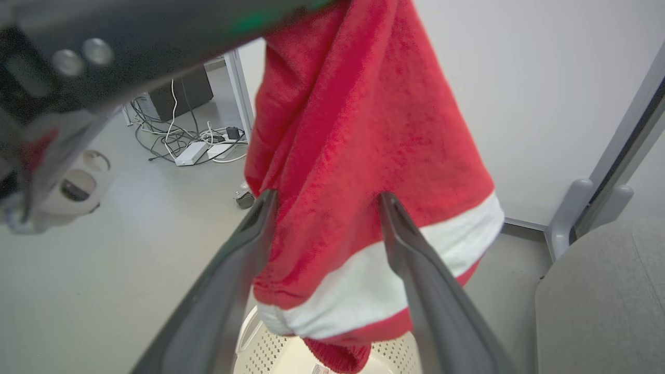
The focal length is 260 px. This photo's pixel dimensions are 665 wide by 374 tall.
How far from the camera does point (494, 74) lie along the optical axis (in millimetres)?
527

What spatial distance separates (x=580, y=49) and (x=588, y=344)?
500 mm

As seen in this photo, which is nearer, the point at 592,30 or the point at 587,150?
the point at 592,30

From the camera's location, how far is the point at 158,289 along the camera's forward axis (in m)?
0.679

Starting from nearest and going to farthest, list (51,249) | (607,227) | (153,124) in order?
1. (607,227)
2. (51,249)
3. (153,124)

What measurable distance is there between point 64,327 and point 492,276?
1105 millimetres

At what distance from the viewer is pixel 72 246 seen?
0.829m

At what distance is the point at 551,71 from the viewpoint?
1.581 feet

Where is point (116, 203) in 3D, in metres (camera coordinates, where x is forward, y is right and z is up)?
(1.009, -0.868, -0.074)

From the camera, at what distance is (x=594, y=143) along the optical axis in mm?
513

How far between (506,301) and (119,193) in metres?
1.431

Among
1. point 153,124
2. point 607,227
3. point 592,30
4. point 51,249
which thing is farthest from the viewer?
point 153,124

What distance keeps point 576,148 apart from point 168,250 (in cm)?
112.2

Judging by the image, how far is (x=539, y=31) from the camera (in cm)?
45.8

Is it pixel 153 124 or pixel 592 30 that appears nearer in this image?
pixel 592 30

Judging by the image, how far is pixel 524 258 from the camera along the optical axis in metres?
0.679

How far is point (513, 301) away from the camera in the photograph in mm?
589

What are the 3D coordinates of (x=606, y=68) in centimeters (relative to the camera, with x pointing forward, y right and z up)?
(44.0, 52.0, 21.9)

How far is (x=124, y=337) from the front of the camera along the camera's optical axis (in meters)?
0.576

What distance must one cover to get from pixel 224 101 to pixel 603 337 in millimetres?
2179

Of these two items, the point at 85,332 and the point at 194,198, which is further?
the point at 194,198

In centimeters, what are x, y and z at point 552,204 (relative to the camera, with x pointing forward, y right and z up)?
(62.5, 56.6, -4.9)

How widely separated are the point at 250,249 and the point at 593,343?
0.432 metres
